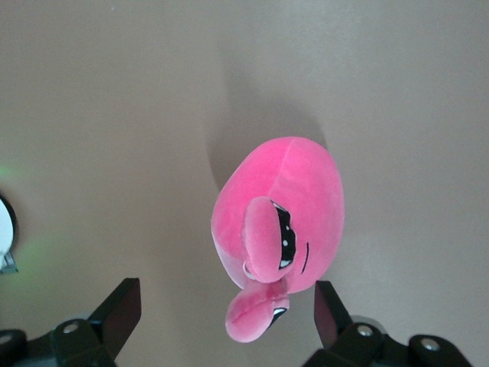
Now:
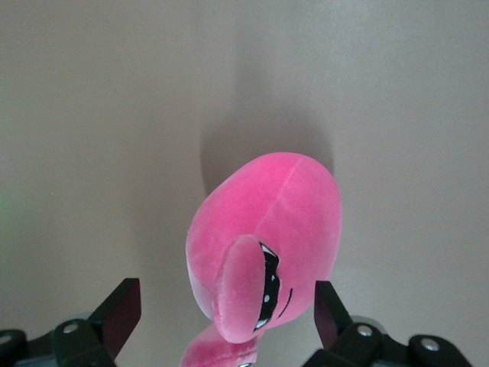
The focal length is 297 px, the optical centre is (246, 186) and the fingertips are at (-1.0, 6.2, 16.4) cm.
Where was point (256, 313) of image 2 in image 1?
[278, 251]
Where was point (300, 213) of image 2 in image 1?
[302, 180]
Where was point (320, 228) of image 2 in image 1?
[322, 191]
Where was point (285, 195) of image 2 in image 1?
[286, 168]
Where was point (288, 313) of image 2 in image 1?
[309, 267]
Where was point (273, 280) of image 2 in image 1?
[288, 229]
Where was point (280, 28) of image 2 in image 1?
[255, 37]
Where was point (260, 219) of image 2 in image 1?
[269, 190]
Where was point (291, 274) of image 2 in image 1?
[304, 229]
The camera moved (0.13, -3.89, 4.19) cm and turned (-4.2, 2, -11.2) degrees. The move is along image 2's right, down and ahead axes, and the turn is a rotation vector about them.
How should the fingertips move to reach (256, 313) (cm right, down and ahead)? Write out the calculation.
Same point in image 1: (278, 251)
Lens distortion: small
Without the rotation = (278, 251) rotated by (4.2, -2, 11.2) degrees = (256, 232)
Parallax in y = 232 - 313 = -81 px
Pixels from centre = 232 - 186 = 46 px
Depth = (focal length * move down - pixels from centre * move ahead) / parallax = (297 * (-3.89) - 46 * 4.19) / (-81) = (-1155.33 - 192.74) / (-81) = -1348.07 / (-81) = 16.6 cm
Right of the camera = (x - centre x) * depth / focal length = (256 - 246) * 16.6 / 297 = 0.6 cm
Down from the camera = (y - centre y) * depth / focal length = (313 - 186) * 16.6 / 297 = 7.1 cm
Offset = (right, down, depth) - fingertips = (0.6, 7.1, 16.6) - (-1.0, 6.2, 16.4) = (1.6, 0.9, 0.2) cm
Would the fingertips close on that exact spot? yes
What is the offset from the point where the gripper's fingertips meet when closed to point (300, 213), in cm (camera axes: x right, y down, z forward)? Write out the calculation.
Same point in image 1: (302, 180)
Lens distortion: small
Without the rotation = (302, 180) rotated by (4.2, -2, 11.2) degrees = (294, 168)
Parallax in y = 168 - 213 = -45 px
Pixels from centre = 168 - 186 = -18 px
Depth = (focal length * move down - pixels from centre * move ahead) / parallax = (297 * (-3.89) - (-18) * 4.19) / (-45) = (-1155.33 - (-75.42)) / (-45) = -1079.91 / (-45) = 24.0 cm
Right of the camera = (x - centre x) * depth / focal length = (300 - 246) * 24.0 / 297 = 4.4 cm
Down from the camera = (y - centre y) * depth / focal length = (213 - 186) * 24.0 / 297 = 2.2 cm
Offset = (right, down, depth) - fingertips = (4.4, 2.2, 24.0) - (-1.0, 6.2, 16.4) = (5.4, -4.0, 7.6) cm
Would the fingertips close on that exact spot? no
